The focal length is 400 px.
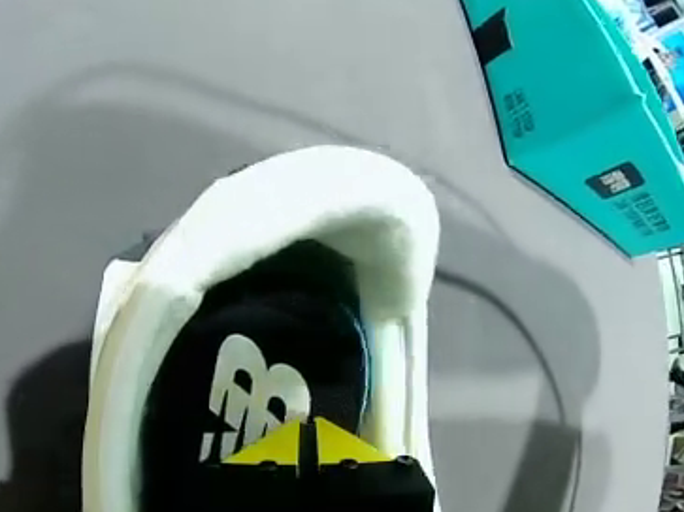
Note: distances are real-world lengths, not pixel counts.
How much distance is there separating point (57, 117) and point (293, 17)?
0.17m

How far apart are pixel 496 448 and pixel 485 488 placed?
0.03m

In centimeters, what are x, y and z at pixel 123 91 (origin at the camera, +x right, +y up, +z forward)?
(-10.5, 8.3, 16.4)

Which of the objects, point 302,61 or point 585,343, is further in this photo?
point 585,343

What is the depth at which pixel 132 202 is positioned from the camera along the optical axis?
15.5cm

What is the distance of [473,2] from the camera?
38.8cm

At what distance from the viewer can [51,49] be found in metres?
0.15

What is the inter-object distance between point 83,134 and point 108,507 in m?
0.16

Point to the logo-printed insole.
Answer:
(253, 390)

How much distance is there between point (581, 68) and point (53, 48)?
0.37 metres

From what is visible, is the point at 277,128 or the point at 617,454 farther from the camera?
the point at 617,454

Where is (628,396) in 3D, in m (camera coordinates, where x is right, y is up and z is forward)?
(0.379, -0.174, 0.399)

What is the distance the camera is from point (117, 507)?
0.06 meters

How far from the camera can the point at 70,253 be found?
0.13 meters

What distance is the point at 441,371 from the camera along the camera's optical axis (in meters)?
0.22

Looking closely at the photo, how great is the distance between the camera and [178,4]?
195mm

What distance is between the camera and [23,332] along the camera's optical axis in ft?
0.38

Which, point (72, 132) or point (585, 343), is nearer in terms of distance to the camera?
point (72, 132)
